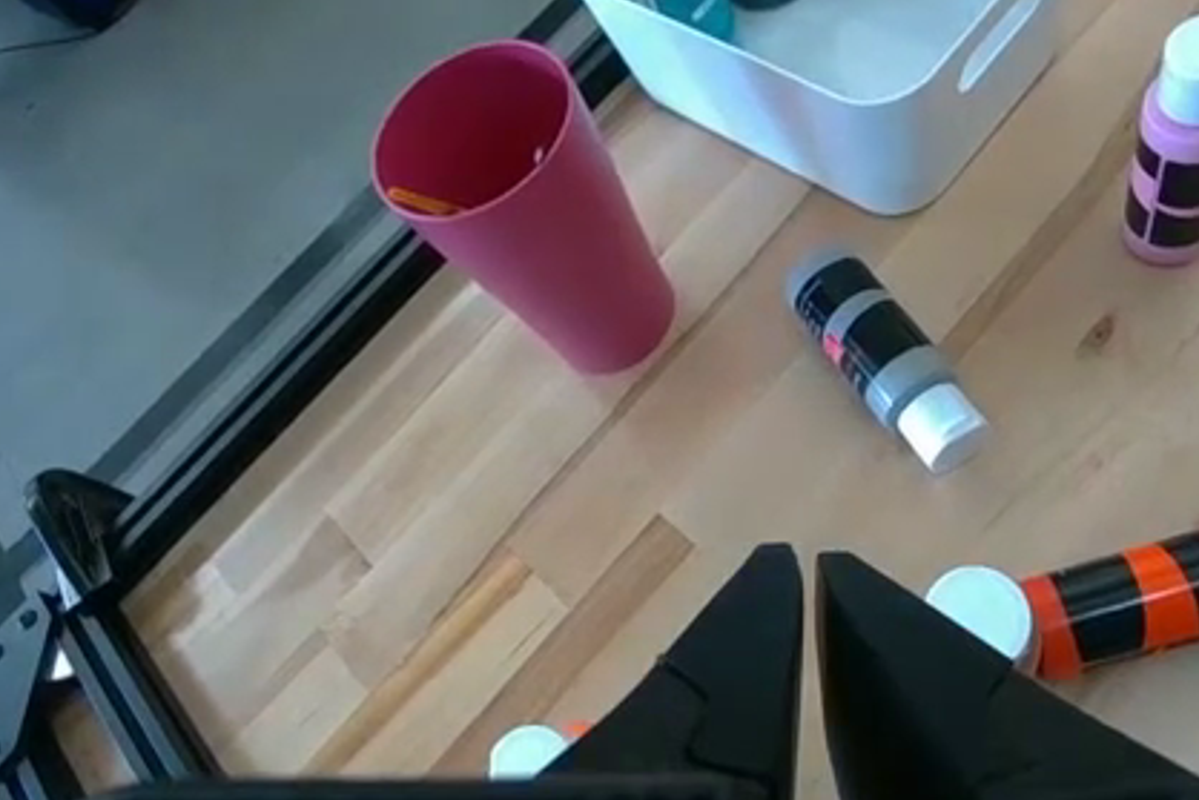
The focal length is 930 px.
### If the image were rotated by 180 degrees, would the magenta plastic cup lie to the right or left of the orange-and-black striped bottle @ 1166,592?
right

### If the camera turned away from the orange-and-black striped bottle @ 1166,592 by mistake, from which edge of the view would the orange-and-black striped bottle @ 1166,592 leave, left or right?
right

